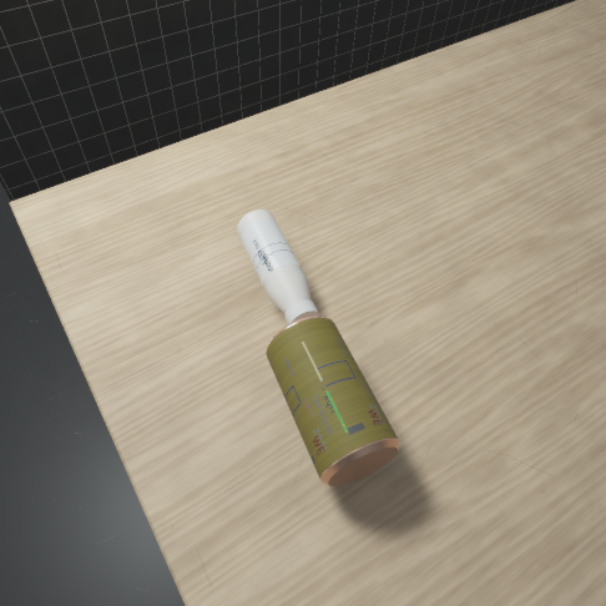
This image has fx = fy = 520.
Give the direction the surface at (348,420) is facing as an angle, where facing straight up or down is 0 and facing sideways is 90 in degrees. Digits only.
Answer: 6
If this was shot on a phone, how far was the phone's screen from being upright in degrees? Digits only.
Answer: 54
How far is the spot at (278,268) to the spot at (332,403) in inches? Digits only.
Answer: 6.1
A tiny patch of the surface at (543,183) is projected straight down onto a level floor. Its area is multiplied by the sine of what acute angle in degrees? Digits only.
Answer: 90
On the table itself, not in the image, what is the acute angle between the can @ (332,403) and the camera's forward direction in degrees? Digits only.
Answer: 26
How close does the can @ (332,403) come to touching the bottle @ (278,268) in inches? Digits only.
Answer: 0.8
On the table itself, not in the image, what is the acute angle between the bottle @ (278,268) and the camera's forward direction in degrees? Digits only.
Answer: 26
